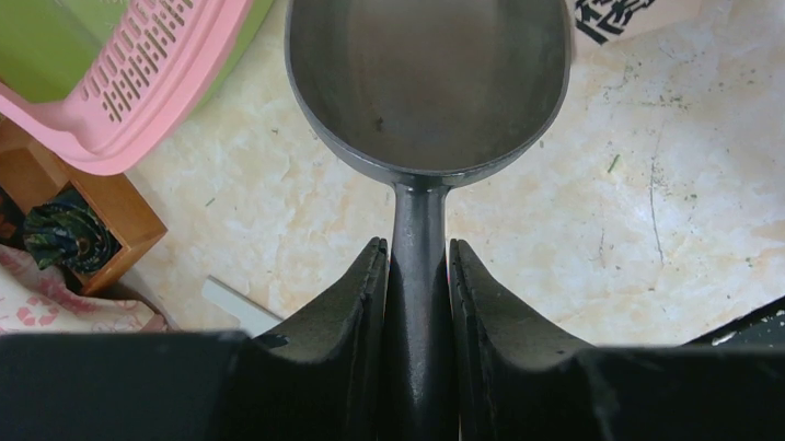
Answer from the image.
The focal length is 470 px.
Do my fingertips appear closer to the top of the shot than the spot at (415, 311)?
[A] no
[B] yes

B

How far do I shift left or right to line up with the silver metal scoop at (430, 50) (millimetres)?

3 mm right

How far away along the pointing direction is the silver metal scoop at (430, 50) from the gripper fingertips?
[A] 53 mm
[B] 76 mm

A

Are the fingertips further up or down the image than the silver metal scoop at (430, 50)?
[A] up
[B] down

B

